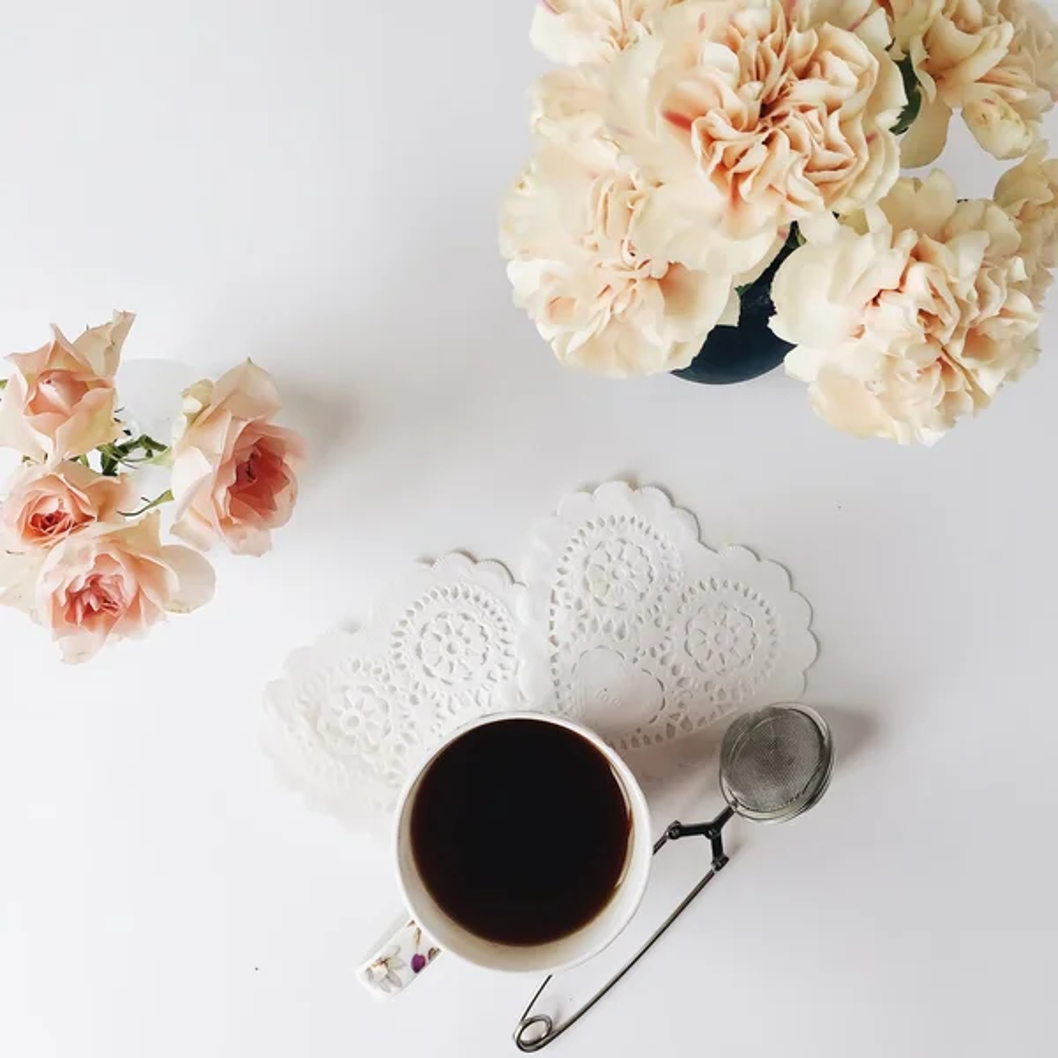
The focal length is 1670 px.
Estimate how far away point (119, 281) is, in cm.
59.7
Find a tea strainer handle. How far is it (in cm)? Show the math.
Pixel: (545, 1020)
Opposite edges: (524, 1053), (732, 812)
Size in the image = √((732 - 524)² + (1053 - 812)²) = 318 px
Real size ≈ 11.5 cm
Distance from the camera = focal length × real size / size in the image = 1670 × 11.5 / 318 = 60.4 cm
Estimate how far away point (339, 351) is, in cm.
59.5
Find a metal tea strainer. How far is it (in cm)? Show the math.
Pixel: (752, 790)
Opposite edges: (526, 1051), (819, 716)
Size in the image = √((819 - 526)² + (1051 - 716)²) = 445 px
Real size ≈ 15.5 cm
Distance from the camera = focal length × real size / size in the image = 1670 × 15.5 / 445 = 58.2 cm
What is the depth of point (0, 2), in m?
0.600
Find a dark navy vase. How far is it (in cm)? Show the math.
Pixel: (743, 339)
Opposite edges: (711, 385), (796, 244)
Size in the image = √((796 - 711)² + (385 - 244)²) = 165 px
Real size ≈ 5.2 cm
Distance from the camera = focal length × real size / size in the image = 1670 × 5.2 / 165 = 52.6 cm
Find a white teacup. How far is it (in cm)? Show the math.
Pixel: (489, 953)
Opposite edges: (358, 974), (648, 812)
Size in the image = √((648 - 358)² + (974 - 812)²) = 332 px
Real size ≈ 11.2 cm
Distance from the camera = focal length × real size / size in the image = 1670 × 11.2 / 332 = 56.3 cm
